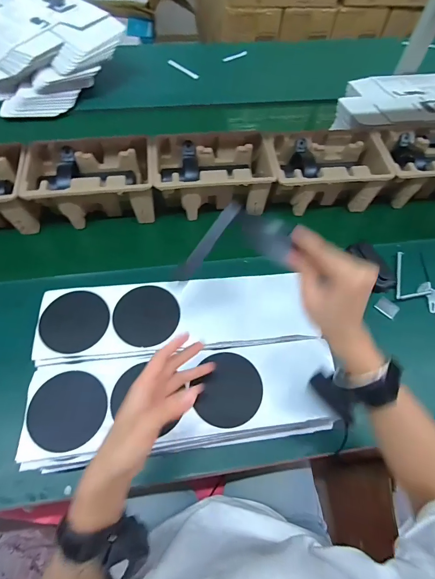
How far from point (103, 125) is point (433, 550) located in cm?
121.9

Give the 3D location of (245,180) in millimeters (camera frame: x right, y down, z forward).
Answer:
(51, -199, 572)

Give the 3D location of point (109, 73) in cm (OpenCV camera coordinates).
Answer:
(-29.9, -60.0, 87.2)

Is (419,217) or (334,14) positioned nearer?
(419,217)

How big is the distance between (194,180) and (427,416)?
0.495 meters

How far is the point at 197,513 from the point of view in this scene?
1.374 feet

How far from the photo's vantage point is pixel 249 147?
61.7 centimetres

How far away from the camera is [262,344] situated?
1.456 feet

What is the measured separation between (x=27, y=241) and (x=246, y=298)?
48.7cm

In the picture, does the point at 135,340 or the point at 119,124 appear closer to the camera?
the point at 135,340

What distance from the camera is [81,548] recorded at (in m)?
0.292

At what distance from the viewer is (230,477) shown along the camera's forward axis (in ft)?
2.048

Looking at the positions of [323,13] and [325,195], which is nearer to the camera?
[325,195]

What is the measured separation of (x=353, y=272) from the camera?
303mm

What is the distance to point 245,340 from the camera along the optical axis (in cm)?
44.7

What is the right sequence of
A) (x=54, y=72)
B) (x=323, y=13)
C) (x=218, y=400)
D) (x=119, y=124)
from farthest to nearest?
(x=323, y=13) > (x=119, y=124) > (x=54, y=72) > (x=218, y=400)

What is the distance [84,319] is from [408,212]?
71.6 cm

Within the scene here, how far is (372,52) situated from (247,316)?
5.127 ft

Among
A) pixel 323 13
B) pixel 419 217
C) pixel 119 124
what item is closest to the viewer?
pixel 419 217

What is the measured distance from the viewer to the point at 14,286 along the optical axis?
505mm

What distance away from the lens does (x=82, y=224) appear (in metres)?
0.636

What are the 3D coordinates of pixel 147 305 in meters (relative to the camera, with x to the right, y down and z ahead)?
(-0.102, 0.023, 0.461)

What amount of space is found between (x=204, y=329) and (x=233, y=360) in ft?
0.196
